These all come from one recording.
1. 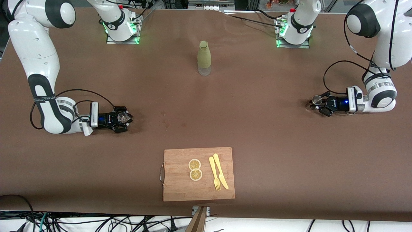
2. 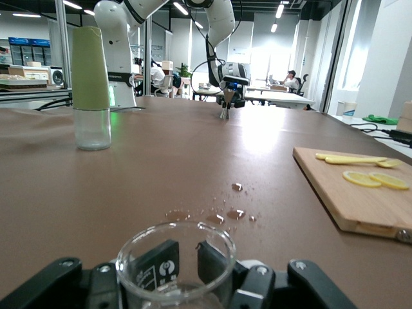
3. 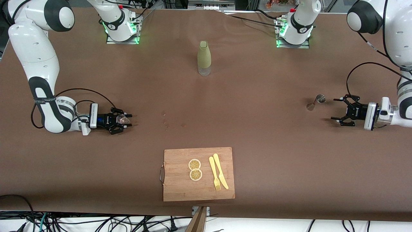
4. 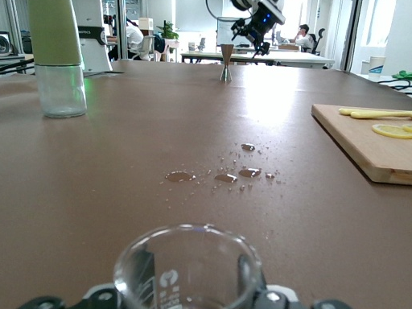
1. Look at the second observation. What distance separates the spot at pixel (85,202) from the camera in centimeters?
31.5 cm
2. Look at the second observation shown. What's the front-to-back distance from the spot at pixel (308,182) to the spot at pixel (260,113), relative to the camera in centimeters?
87.5 cm
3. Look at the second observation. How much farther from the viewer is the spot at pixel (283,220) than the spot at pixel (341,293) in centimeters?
22.7 cm
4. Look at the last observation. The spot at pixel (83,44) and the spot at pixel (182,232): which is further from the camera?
The spot at pixel (83,44)
